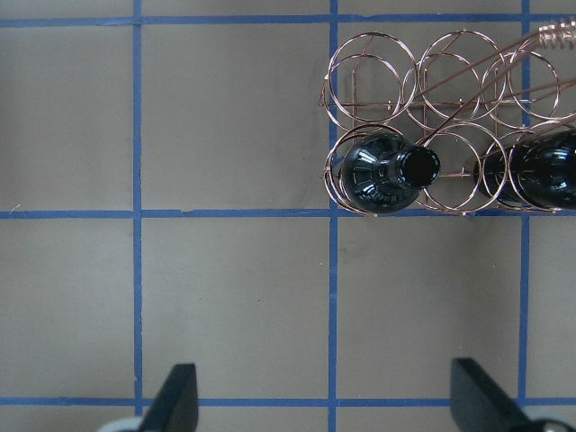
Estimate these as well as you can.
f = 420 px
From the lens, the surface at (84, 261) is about 52.1 centimeters away.
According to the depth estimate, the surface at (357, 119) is 46.2 centimeters from the camera.
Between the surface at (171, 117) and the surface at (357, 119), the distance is 22.9 centimeters.
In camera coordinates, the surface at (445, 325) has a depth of 51.8 centimeters.
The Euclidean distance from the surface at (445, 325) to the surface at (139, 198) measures 41.2 centimeters.
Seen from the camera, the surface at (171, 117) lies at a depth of 51.4 centimeters.
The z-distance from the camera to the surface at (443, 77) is 51.0 centimeters.
